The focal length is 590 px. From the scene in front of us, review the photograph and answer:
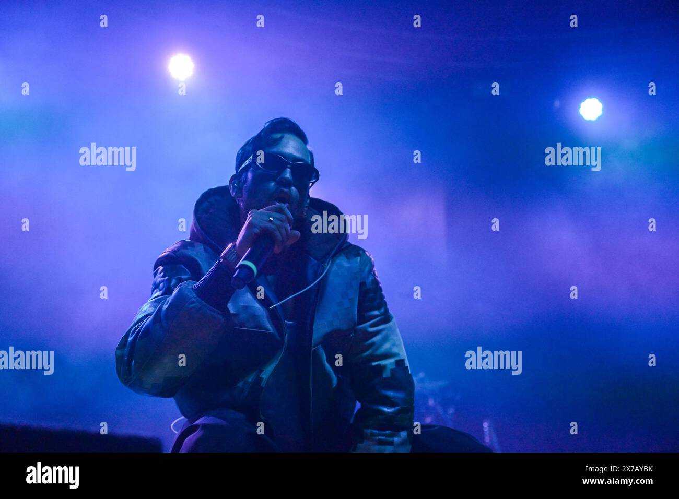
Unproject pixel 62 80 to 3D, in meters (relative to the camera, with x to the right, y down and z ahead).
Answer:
(-1.42, -0.87, 3.05)

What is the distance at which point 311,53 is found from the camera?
3.08 m

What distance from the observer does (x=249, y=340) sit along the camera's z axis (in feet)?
9.57

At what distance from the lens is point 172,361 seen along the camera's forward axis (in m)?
2.88

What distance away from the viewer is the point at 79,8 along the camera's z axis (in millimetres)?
3082

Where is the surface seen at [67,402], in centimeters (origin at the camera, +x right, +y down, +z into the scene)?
(-137, 77, 299)

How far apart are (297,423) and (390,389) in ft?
1.62

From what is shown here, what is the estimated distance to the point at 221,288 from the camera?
288 cm

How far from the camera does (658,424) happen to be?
3084 millimetres

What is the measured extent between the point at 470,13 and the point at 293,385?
84.3 inches

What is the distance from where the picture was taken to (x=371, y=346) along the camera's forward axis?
9.84 feet

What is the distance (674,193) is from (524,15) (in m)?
1.23

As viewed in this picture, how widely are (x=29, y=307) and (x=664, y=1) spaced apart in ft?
12.1

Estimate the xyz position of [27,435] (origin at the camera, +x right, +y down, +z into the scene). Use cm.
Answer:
(-158, 94, 300)

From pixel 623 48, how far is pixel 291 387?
2.47 meters

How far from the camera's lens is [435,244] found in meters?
3.07

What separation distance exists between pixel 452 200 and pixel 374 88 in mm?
707

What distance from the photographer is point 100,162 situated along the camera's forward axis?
3029mm
